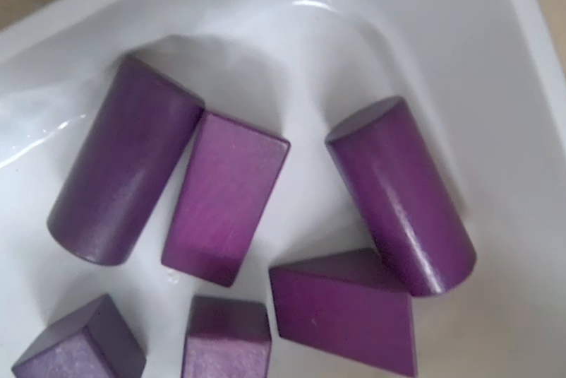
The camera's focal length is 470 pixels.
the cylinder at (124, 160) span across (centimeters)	2.8
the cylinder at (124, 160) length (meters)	0.059
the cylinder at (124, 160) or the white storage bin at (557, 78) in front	white storage bin
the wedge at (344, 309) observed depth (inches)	6.2
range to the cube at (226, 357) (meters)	0.157
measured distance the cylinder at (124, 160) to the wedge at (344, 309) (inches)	3.3
